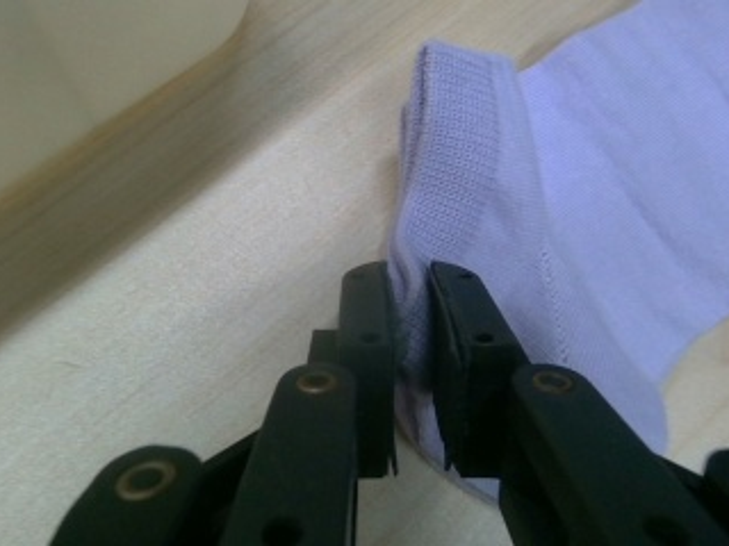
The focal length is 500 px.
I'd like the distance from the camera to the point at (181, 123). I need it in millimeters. Relative to the camera, the point at (181, 123) sits at a depth of 117 millimeters.
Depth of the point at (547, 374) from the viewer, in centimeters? The camera is separated from the point at (547, 374) by 7.0 centimeters.
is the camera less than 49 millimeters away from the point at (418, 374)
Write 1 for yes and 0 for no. 0
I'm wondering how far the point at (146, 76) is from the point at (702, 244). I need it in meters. The actual distance between the point at (702, 244) and the point at (146, 76) is close to 0.146 meters.
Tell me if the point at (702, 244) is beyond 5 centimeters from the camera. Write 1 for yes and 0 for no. 1
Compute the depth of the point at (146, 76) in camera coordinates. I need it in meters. From the lens, the point at (146, 76) is about 0.107 meters away.
